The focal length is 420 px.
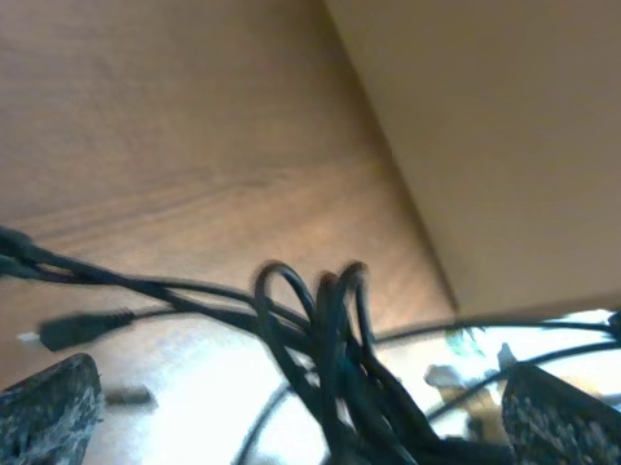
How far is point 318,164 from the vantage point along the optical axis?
0.634m

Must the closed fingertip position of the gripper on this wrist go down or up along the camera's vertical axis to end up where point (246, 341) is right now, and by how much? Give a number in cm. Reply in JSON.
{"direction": "down", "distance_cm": 7.7}

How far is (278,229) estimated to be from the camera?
20.43 inches

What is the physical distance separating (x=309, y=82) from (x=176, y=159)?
1.130 feet

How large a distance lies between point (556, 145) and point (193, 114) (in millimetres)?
616

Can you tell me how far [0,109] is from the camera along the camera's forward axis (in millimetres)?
316

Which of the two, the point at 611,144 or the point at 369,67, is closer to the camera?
the point at 611,144

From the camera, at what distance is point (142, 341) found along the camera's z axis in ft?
1.130

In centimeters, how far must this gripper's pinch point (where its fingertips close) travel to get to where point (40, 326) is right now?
27.4

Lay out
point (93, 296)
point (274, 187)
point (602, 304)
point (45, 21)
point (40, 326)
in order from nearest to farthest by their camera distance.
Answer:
point (40, 326)
point (93, 296)
point (45, 21)
point (274, 187)
point (602, 304)

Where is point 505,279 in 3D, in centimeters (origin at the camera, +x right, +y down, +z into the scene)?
(38.6, 9.4, 83.1)

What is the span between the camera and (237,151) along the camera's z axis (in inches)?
19.88

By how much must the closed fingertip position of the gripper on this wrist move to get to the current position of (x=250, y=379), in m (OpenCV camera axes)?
(-0.059, 0.112, 0.320)

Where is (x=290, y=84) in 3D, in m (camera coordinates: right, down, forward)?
(-0.031, -0.227, 0.645)

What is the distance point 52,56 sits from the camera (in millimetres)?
362

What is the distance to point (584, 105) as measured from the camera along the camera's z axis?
0.691 metres

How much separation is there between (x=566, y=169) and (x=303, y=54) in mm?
497

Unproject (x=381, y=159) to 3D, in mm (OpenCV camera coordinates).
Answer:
(136, -142, 816)

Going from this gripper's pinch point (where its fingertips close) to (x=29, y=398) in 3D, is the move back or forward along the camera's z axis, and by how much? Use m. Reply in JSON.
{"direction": "back", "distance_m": 0.024}

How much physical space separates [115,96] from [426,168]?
61.8 cm

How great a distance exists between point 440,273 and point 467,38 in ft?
1.471

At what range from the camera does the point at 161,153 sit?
41.8cm

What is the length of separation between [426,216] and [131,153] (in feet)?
2.086

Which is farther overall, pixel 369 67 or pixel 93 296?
pixel 369 67

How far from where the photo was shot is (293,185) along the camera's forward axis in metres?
0.569

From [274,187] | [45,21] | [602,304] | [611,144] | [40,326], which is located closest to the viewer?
[40,326]

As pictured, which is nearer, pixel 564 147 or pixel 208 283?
pixel 208 283
